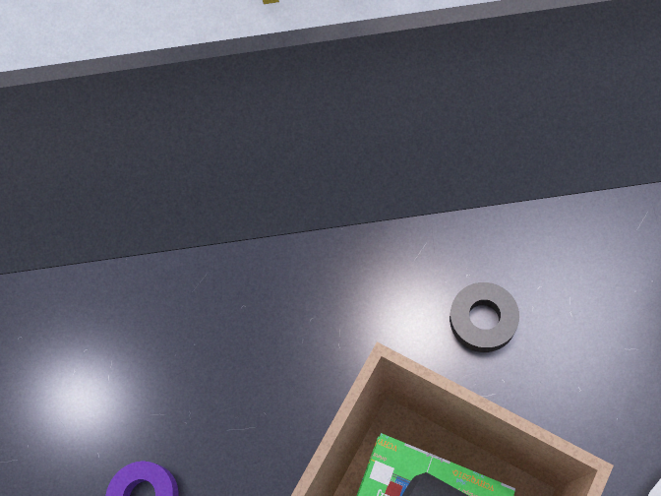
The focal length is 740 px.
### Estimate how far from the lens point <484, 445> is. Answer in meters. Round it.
0.69

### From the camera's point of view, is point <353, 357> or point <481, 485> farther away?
point <353, 357>

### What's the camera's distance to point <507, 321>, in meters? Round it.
0.74

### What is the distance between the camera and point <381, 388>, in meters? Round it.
0.67

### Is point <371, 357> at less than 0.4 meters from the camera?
No.

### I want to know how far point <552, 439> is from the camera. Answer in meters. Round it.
0.55

